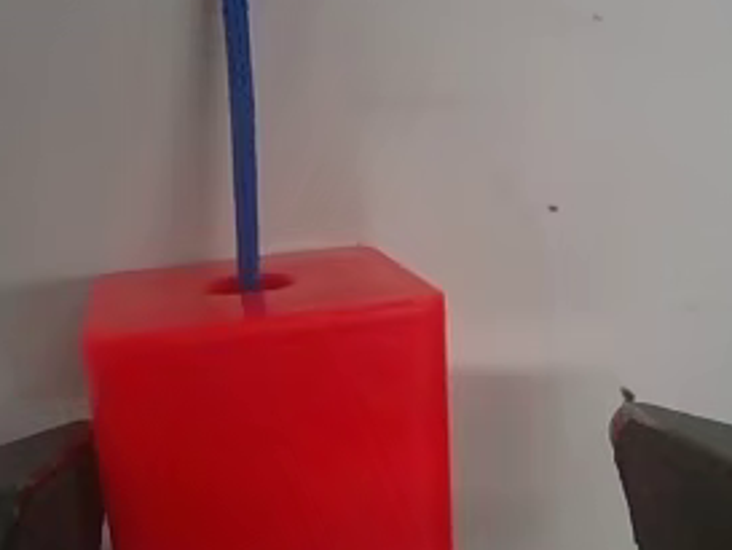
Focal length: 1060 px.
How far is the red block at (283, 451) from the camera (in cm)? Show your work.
Physical size ≈ 2.9 cm
Edge pixels: (103, 472), (446, 433)
Size in pixels = √((446 - 103)² + (472 - 433)²) = 345 px
Distance from the camera = focal length · physical size / size in pixels = 1060 · 2.9 / 345 = 8.9 cm
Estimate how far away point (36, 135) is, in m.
0.101
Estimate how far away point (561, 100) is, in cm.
10.6
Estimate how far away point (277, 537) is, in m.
0.088
